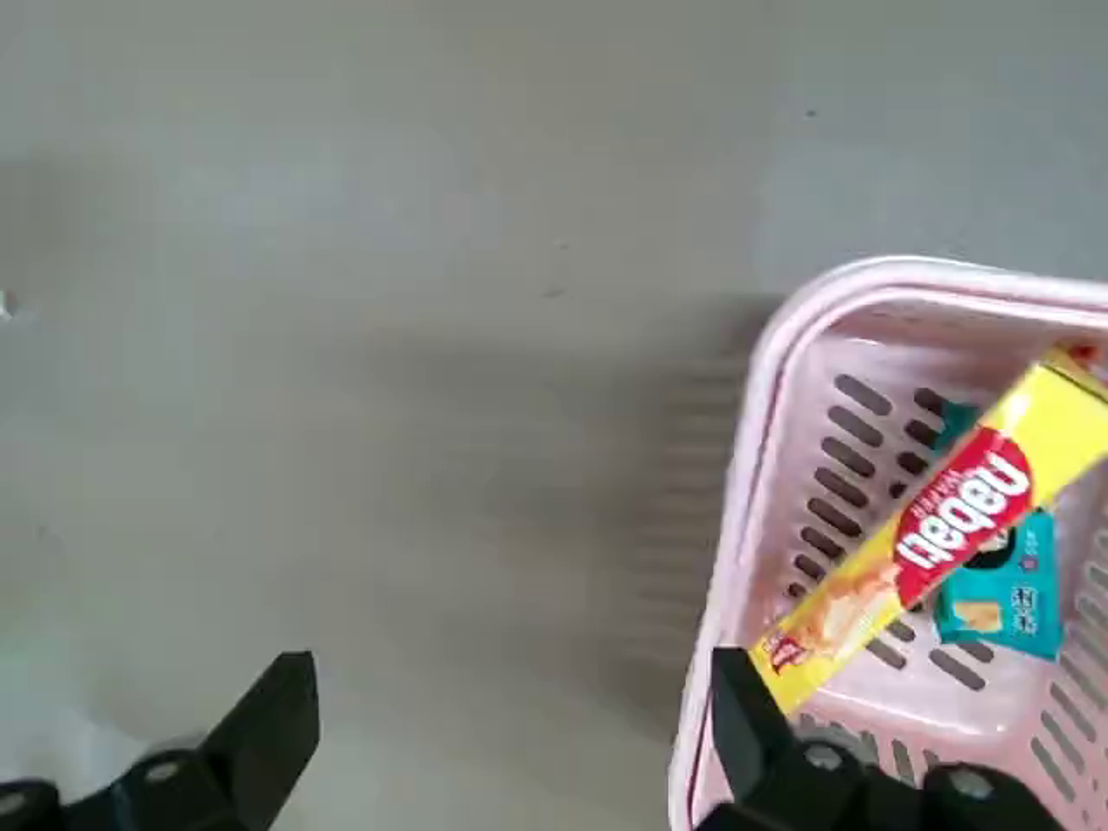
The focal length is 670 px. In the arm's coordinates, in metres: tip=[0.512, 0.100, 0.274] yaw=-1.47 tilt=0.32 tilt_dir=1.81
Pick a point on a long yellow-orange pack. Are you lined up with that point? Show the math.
Long yellow-orange pack: pixel (1044, 433)
Going straight down, the gripper lands at: (683, 440)
Gap right in the image ≈ 0.145 m
Gap up in the image ≈ 0.035 m
Image right, in the arm's axes = (cos(yaw), sin(yaw)) = (cos(-1.47), sin(-1.47)) = (0.101, -0.995)
Image up, in the arm's axes = (-sin(yaw), cos(yaw)) = (0.995, 0.101)
Move = gap right × image right + gap up × image up = 0.145 × (0.101, -0.995) + 0.035 × (0.995, 0.101) = (0.049, -0.141) m
Target = tip + move = (0.512, 0.100) + (0.049, -0.141) = (0.561, -0.041) m
Distance to move = √(0.049² + (-0.141)²) = 0.149 m
Lined up (within 0.02 m)? 0.149 ≥ 0.02, so no
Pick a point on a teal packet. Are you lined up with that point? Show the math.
Teal packet: pixel (998, 598)
Going straight down, the gripper lands at: (683, 440)
Gap right in the image ≈ 0.164 m
Gap up in the image ≈ -0.066 m
Image right, in the arm's axes = (cos(yaw), sin(yaw)) = (cos(-1.47), sin(-1.47)) = (0.101, -0.995)
Image up, in the arm's axes = (-sin(yaw), cos(yaw)) = (0.995, 0.101)
Move = gap right × image right + gap up × image up = 0.164 × (0.101, -0.995) + (-0.066) × (0.995, 0.101) = (-0.049, -0.170) m
Target = tip + move = (0.512, 0.100) + (-0.049, -0.170) = (0.463, -0.070) m
Distance to move = √((-0.049)² + (-0.170)²) = 0.177 m
Lined up (within 0.02 m)? 0.177 ≥ 0.02, so no
